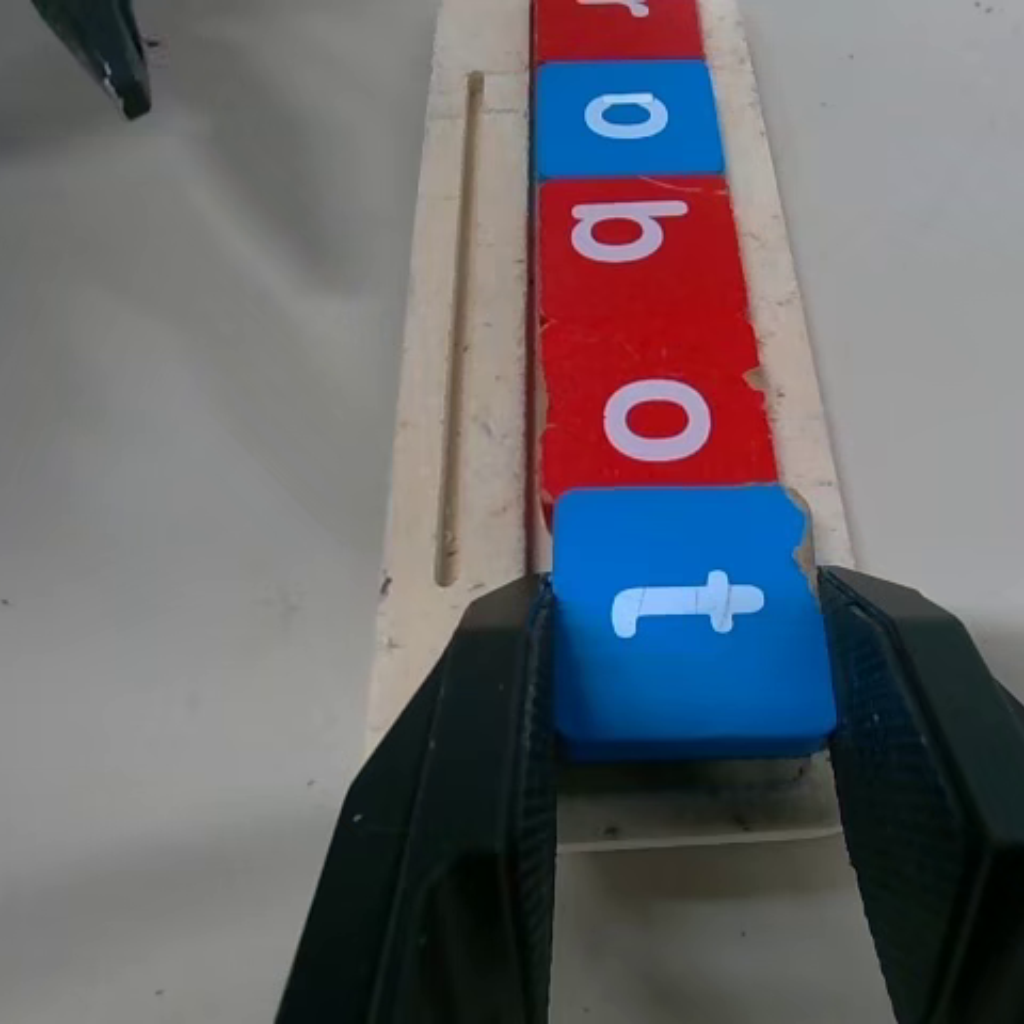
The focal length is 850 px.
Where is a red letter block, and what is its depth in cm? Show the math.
Pixel: (636, 246)
Endpoints: (537, 252), (736, 248)
Span in pixels = sqrt((736 - 537)^2 + (252 - 248)^2) = 199 px
Real span ≈ 3.0 cm
Depth = focal length * real span / span in pixels = 850 * 3.0 / 199 = 12.8 cm
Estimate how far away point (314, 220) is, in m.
0.146
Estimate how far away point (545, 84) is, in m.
0.149
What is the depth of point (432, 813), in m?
0.061
